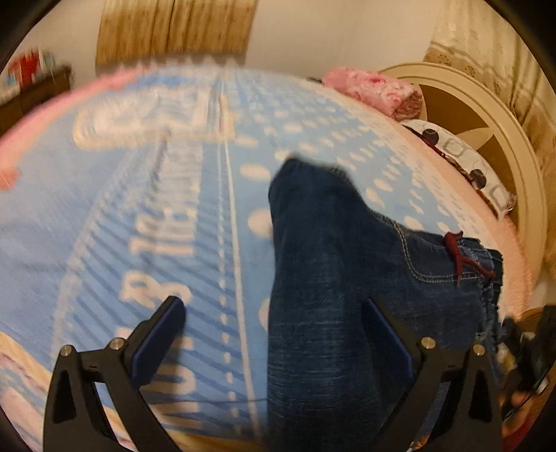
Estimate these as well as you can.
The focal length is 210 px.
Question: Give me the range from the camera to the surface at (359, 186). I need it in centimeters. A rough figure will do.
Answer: That's 24 centimeters.

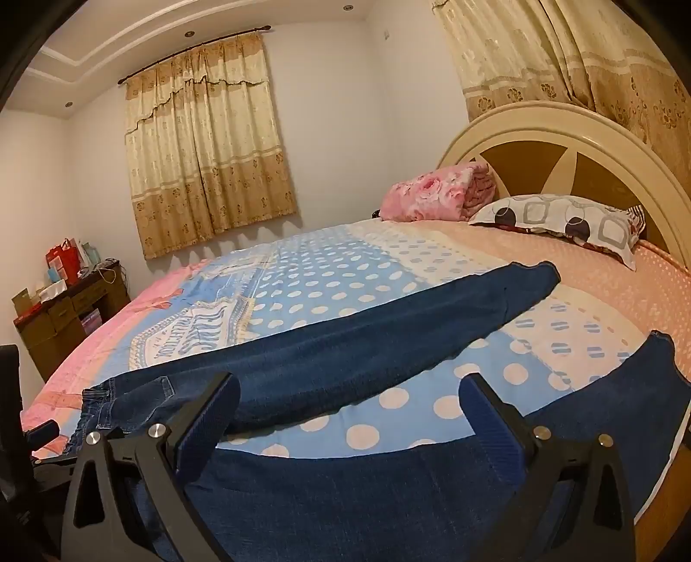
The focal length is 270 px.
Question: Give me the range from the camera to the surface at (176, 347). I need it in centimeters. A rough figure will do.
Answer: That's 45 centimeters.

